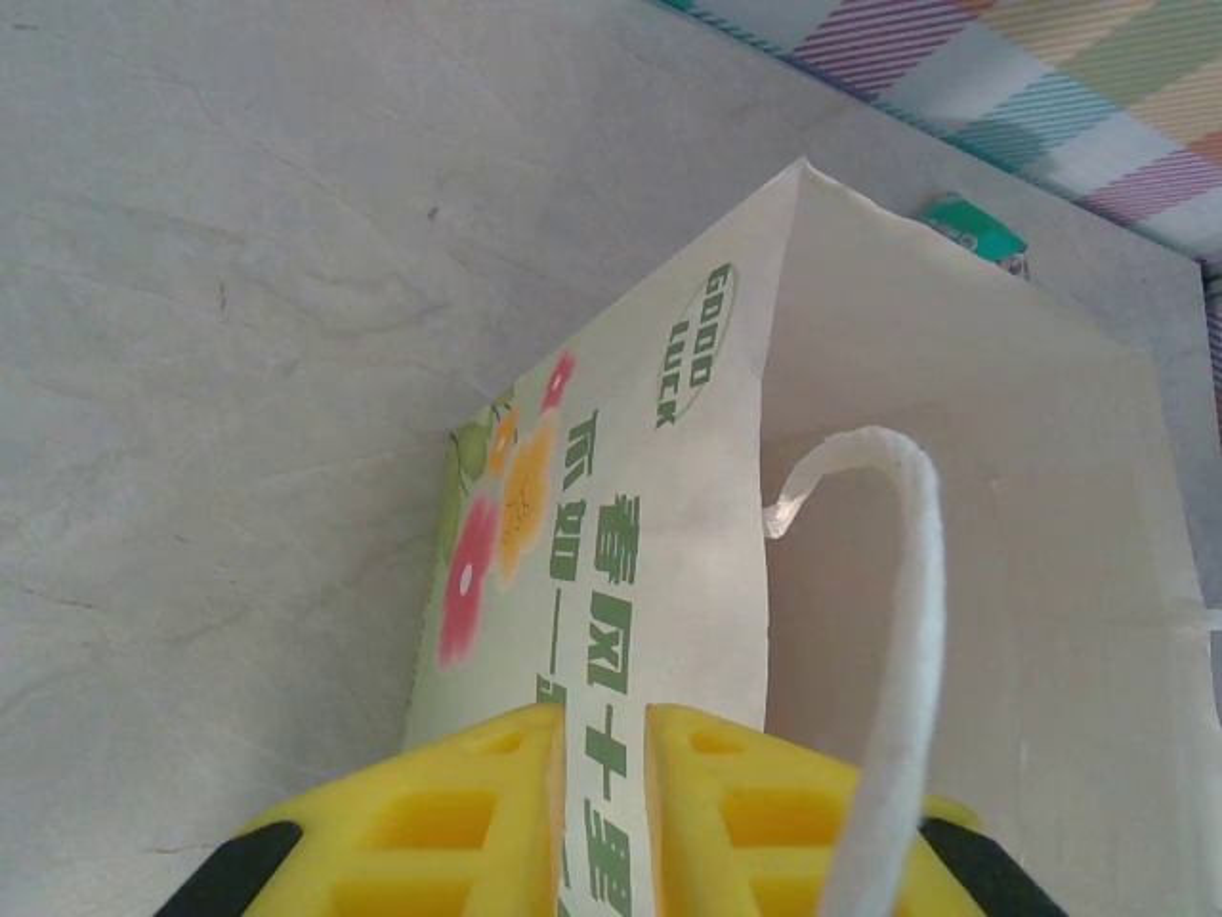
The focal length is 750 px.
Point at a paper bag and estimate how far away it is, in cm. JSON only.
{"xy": [608, 583], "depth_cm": 17.1}
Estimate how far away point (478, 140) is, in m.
0.410
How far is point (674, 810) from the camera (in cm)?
6.5
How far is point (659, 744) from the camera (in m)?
0.077
